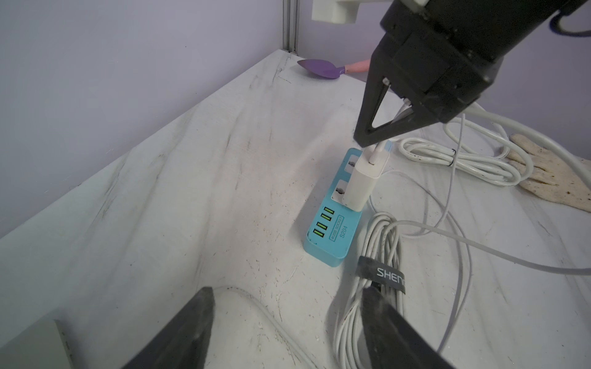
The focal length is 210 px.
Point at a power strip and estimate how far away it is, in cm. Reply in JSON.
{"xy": [331, 231], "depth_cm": 24.3}
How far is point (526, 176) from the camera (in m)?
0.326
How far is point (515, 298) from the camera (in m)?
0.240
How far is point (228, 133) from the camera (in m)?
0.380
